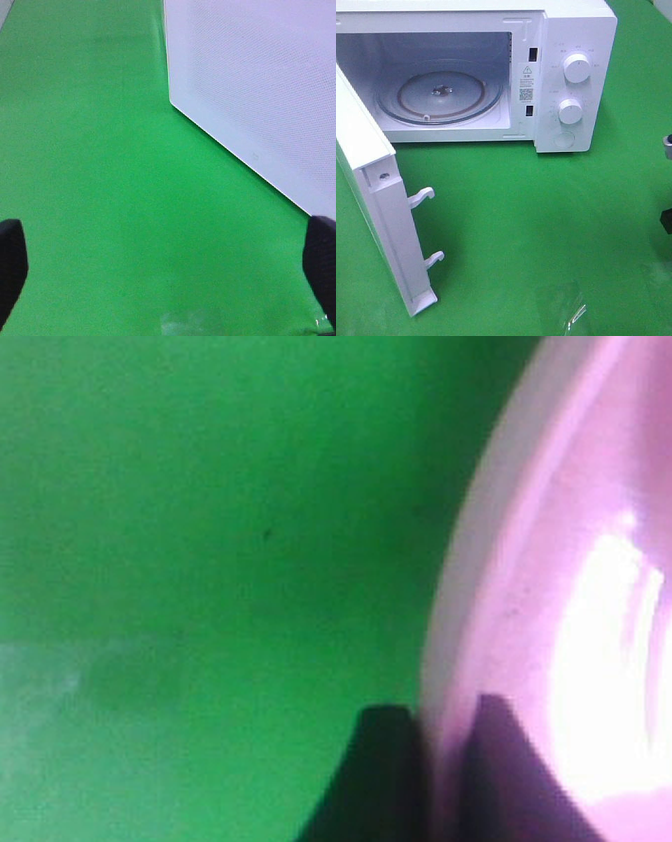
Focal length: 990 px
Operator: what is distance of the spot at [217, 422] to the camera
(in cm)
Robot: 13.0 cm.
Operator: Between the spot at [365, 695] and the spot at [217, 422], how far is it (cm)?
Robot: Around 4.6 cm, point to point.
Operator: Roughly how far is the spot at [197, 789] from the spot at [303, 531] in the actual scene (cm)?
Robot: Best guess: 4.2 cm.
